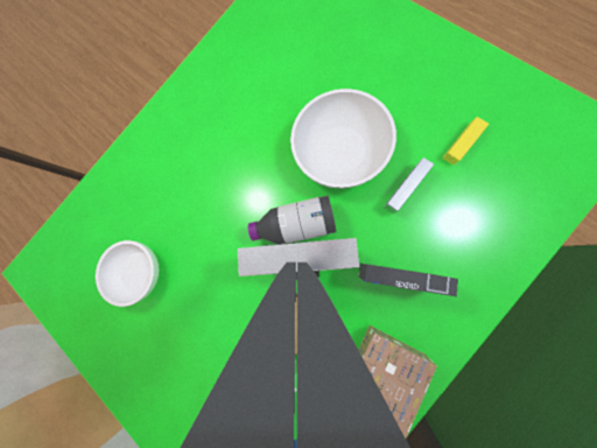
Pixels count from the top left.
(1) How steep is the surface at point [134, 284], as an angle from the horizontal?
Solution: About 0°
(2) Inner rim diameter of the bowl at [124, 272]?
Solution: About 0.096m
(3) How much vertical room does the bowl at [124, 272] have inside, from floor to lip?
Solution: About 0.027m
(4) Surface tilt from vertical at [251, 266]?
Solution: About 90°
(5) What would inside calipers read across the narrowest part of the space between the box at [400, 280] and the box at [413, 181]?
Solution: About 0.083m
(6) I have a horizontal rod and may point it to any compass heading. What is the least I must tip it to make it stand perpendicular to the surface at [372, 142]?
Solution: About 55°
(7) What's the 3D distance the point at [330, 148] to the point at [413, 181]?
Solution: About 0.140m
